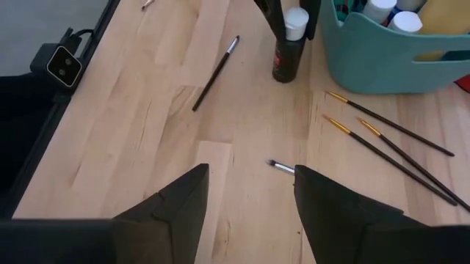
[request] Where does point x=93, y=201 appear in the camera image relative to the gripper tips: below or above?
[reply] below
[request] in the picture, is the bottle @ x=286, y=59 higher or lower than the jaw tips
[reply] higher
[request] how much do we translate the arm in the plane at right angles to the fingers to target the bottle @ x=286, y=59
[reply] right by 52mm, up by 40mm
